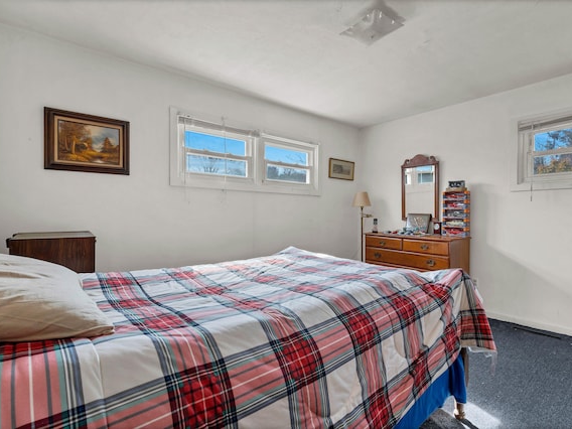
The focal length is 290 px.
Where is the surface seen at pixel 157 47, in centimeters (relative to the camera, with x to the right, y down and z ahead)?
(-103, -133, 232)

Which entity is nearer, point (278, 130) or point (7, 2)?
point (7, 2)

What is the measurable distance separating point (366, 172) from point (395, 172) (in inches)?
19.6

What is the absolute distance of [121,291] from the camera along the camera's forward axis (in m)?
1.35

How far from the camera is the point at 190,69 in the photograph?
2.69 metres

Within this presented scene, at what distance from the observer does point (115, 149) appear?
2.48 m

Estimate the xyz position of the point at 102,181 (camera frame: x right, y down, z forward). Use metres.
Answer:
(-1.54, -0.27, 2.42)

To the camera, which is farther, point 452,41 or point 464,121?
point 464,121

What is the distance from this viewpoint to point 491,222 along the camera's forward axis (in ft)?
10.8

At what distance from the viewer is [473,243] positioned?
3.44 metres

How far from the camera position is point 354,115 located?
3.95 meters

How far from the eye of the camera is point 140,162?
262 cm

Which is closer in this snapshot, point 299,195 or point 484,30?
point 484,30

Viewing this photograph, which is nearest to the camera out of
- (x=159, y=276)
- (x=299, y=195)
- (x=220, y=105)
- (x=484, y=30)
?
(x=159, y=276)

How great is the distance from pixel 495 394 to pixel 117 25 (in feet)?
11.7

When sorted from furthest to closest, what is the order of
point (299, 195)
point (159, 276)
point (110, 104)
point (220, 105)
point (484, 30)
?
point (299, 195), point (220, 105), point (110, 104), point (484, 30), point (159, 276)

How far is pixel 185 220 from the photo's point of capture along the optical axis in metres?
2.87

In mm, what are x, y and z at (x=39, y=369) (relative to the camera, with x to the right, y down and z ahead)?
(-536, 336, 631)

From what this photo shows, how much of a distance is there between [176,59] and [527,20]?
2.63 m

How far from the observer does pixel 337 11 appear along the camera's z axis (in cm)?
189

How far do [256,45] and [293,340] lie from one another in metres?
2.20

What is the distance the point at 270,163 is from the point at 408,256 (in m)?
1.98

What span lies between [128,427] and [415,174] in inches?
159
